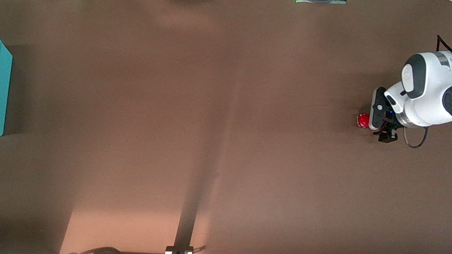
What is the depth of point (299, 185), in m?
1.029
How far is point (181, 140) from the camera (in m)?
1.073
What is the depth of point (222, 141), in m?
1.073
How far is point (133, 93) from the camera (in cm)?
112.4
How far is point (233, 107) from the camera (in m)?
1.114
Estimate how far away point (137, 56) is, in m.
1.174
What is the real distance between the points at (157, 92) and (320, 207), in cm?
63.5
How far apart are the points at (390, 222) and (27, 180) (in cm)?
112.3
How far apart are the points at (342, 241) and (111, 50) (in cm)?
97.4
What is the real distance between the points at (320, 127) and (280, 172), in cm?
20.9
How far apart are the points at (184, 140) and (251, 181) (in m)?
0.248
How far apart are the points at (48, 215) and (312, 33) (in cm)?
108.1
